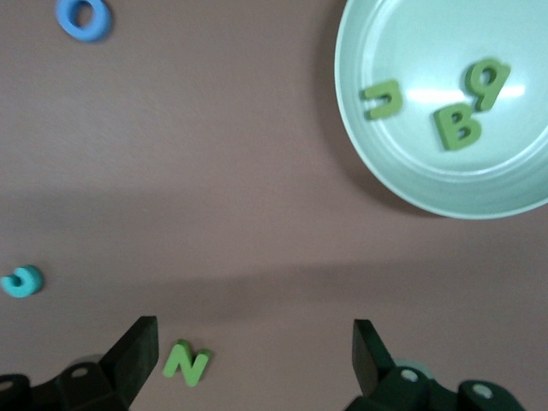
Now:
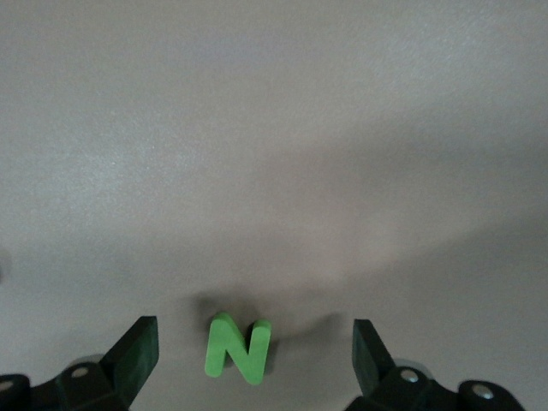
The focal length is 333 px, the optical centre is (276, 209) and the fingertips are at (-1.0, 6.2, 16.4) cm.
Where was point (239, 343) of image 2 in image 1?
[188, 361]
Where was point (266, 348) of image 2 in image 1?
[203, 367]
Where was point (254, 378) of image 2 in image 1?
[192, 383]
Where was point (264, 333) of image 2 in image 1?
[204, 358]
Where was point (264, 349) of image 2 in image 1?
[202, 367]
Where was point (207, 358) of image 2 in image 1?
[166, 365]
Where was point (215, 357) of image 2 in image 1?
[171, 366]
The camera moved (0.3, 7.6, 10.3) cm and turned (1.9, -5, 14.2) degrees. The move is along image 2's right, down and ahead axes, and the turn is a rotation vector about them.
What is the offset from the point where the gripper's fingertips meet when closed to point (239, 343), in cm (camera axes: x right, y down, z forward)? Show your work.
Same point in image 1: (188, 361)
Lens distortion: small
With the camera's turn undone = (188, 361) rotated by (-1.9, 5, -14.2) degrees = (258, 386)
Shift in y = 386 − 343 = 43 px
Pixels from centre = 386 − 209 = 177 px
Depth = (focal length × move down − pixels from centre × move ahead) / shift = (333 × 7.6 − 177 × 10.3) / 43 = (2530.8 − 1823.1) / 43 = 707.7 / 43 = 16.5 cm
Right of the camera = (x − centre x) × depth / focal length = (239 − 276) × 16.5 / 333 = -1.8 cm
Down from the camera = (y − centre y) × depth / focal length = (343 − 209) × 16.5 / 333 = 6.6 cm
Offset = (right, down, depth) − fingertips = (-1.8, 6.6, 16.5) − (-1.0, 6.2, 16.4) = (-0.8, 0.4, 0.1) cm
Between the fingers? yes
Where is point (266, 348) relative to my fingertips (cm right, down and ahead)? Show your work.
Same point in image 1: (203, 367)
Lens distortion: small
With the camera's turn undone = (203, 367) rotated by (-1.9, 5, -14.2) degrees = (274, 389)
Shift in y = 389 − 348 = 41 px
Pixels from centre = 389 − 209 = 180 px
Depth = (focal length × move down − pixels from centre × move ahead) / shift = (333 × 7.6 − 180 × 10.3) / 41 = (2530.8 − 1854) / 41 = 676.8 / 41 = 16.5 cm
Right of the camera = (x − centre x) × depth / focal length = (266 − 276) × 16.5 / 333 = -0.5 cm
Down from the camera = (y − centre y) × depth / focal length = (348 − 209) × 16.5 / 333 = 6.9 cm
Offset = (right, down, depth) − fingertips = (-0.5, 6.9, 16.5) − (-1.0, 6.2, 16.4) = (0.5, 0.7, 0.1) cm
Between the fingers? yes
